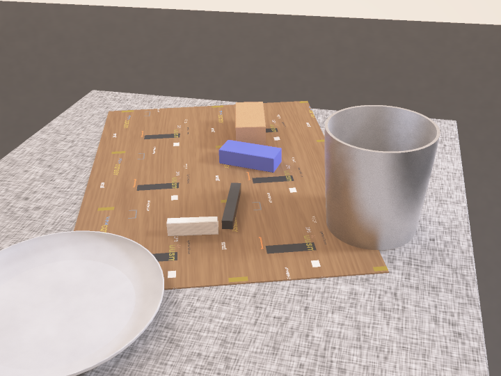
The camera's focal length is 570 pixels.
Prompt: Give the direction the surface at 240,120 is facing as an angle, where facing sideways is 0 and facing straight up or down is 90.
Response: 90 deg

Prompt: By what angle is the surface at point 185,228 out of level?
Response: 90 deg

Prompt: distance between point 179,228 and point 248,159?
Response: 20.5 centimetres

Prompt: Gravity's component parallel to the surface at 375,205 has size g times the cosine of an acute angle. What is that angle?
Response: 4 deg

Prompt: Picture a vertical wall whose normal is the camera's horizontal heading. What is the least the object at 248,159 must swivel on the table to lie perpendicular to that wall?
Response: 68 deg

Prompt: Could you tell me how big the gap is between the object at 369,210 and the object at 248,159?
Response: 12.9 centimetres

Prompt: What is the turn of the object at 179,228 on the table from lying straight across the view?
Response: 2 deg

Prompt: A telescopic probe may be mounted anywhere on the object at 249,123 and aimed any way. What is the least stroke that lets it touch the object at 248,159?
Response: 1.2 centimetres

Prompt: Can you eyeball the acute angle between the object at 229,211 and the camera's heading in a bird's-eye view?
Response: 6 deg

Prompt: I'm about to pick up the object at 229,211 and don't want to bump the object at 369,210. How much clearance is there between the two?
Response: 12.5 centimetres

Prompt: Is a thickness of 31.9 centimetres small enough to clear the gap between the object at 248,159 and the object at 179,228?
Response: No

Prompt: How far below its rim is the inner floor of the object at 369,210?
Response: 14.1 centimetres

